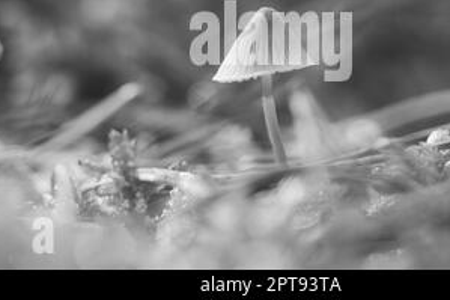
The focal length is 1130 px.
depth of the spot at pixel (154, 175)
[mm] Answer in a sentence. The spot at pixel (154, 175) sits about 213 millimeters away.
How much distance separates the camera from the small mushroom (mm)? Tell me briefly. Depth: 210 millimeters.
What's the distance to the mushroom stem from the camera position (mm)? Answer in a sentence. It's 218 millimeters away.
